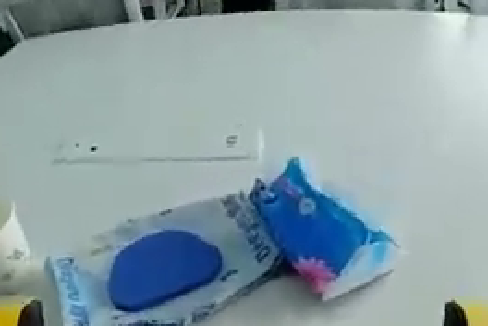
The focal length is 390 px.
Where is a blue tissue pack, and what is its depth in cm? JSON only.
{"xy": [331, 247], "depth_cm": 32.3}
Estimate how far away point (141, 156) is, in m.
0.534
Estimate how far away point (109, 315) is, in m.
0.319
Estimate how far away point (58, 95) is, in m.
0.732
